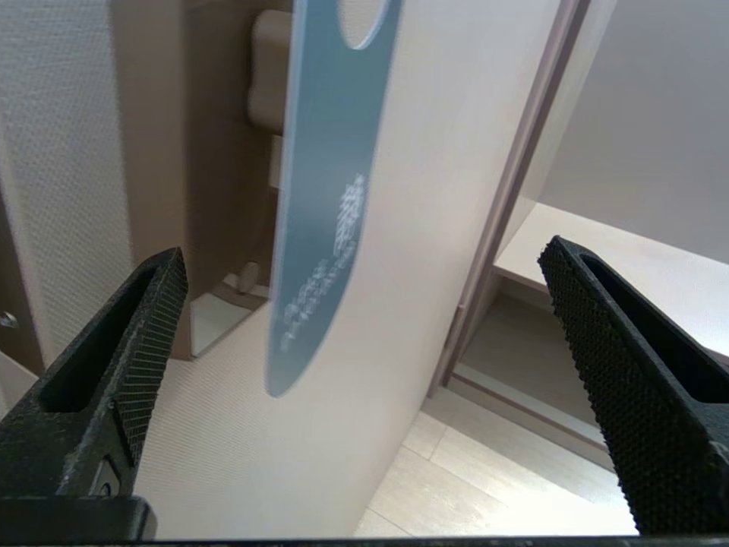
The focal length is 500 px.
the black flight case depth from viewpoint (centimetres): No black flight case visible.
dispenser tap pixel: Not in frame.
